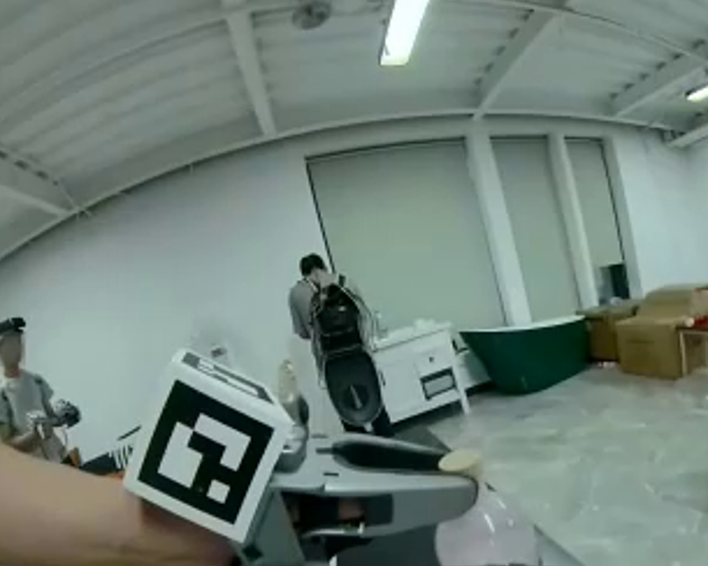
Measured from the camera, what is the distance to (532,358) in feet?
8.29

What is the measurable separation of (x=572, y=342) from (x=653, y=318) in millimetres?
749

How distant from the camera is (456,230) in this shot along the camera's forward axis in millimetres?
3357

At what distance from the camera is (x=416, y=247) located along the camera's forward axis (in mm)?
3320

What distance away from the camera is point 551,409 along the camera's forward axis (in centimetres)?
202.8

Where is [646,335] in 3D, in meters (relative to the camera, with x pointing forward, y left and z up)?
(1.960, -2.097, -0.259)

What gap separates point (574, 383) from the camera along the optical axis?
2.35 m

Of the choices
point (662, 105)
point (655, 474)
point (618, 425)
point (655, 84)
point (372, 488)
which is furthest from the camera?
point (662, 105)

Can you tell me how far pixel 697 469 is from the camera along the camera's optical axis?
0.80 meters

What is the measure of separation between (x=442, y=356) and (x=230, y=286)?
182.0 cm

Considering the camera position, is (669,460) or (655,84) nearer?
(669,460)

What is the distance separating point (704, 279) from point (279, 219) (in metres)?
5.00

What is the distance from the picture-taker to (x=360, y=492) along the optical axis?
6.85 inches

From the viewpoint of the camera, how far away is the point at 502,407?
2402mm

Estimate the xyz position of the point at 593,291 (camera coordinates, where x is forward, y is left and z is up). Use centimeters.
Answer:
(315.1, -243.7, 5.1)

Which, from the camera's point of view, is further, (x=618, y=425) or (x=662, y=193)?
(x=662, y=193)

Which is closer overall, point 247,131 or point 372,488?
point 372,488

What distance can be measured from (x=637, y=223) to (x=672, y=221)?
2.081 feet

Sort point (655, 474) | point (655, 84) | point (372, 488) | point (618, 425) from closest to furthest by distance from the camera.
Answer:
point (372, 488) → point (655, 474) → point (618, 425) → point (655, 84)

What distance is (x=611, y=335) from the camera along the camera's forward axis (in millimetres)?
2442

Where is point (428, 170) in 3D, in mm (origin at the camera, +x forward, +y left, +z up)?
(3421, -640, 1082)

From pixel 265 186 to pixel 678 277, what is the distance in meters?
4.60

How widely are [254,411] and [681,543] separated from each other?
1.29 m
